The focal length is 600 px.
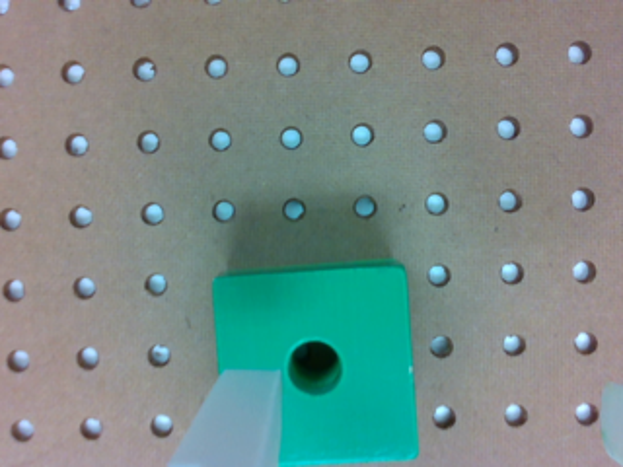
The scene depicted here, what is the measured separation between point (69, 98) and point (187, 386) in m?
0.110

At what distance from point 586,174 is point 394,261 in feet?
0.242

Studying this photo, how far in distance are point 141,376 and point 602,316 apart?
16.4 cm

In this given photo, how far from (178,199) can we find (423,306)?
0.095 meters

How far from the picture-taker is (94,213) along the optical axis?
0.212 metres

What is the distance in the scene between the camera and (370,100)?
8.23 inches

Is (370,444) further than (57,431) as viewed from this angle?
No

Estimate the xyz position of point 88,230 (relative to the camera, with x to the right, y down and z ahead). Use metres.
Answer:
(-0.079, -0.001, 0.212)

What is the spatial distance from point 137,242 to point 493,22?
146 mm

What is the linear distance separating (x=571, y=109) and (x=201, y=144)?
12.9 centimetres

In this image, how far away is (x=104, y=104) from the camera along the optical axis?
8.29 inches

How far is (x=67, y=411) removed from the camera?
21.5 centimetres

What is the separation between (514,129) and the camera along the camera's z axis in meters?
0.210

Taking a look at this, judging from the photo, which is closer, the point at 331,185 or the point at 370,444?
the point at 370,444

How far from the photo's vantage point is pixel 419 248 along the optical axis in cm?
21.1

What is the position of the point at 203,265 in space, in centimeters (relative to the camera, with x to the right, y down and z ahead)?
(-3.9, 1.2, 21.2)

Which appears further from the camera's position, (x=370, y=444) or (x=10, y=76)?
(x=10, y=76)

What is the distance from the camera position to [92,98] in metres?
0.211

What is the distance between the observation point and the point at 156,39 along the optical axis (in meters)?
0.210

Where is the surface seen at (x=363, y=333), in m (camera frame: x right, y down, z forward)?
(0.015, 0.031, 0.182)

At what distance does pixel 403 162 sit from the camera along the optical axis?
210 millimetres
